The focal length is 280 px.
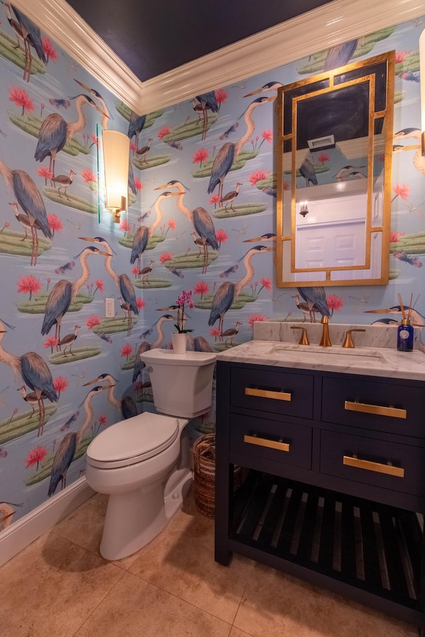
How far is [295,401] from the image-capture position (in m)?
1.03

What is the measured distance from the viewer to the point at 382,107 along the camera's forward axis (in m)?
1.31

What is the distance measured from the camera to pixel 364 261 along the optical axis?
137 cm

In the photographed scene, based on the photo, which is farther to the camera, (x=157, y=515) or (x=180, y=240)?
(x=180, y=240)

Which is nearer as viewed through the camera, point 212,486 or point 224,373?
point 224,373

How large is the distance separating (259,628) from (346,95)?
2.22 m

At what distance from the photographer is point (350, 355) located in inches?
50.1

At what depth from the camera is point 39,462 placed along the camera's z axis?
1.37m

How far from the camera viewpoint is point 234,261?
167 cm

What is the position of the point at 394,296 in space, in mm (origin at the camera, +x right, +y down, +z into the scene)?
(863, -105, 1341)

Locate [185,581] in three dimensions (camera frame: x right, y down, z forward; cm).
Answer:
(-11, 105, 112)

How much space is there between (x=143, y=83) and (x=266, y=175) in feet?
3.40

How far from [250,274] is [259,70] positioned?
1.10m

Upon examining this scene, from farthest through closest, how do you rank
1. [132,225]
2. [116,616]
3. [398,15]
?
1. [132,225]
2. [398,15]
3. [116,616]

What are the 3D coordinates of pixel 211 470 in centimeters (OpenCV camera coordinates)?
(-1, 79, 147)

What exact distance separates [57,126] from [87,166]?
21cm

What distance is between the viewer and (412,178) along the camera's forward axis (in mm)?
1288

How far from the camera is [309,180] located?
1458mm

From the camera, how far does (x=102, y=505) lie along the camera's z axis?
1567 mm

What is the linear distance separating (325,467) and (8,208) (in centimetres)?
164

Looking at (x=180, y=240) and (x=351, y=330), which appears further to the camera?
(x=180, y=240)

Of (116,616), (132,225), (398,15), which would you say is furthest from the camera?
(132,225)

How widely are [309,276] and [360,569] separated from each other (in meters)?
1.27
